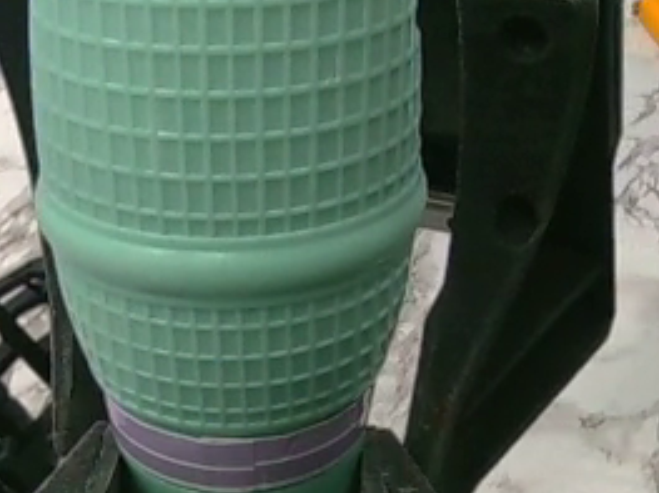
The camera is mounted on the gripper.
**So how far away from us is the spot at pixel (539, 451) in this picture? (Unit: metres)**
~0.527 metres

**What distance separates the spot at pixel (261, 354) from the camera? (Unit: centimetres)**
~10.9 centimetres

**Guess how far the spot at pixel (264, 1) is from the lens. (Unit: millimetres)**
~93 millimetres

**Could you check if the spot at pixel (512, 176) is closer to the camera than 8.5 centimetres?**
Nope

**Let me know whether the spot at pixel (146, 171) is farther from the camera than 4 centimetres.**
Yep

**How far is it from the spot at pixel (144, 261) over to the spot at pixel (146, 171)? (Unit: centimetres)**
~1.0 centimetres

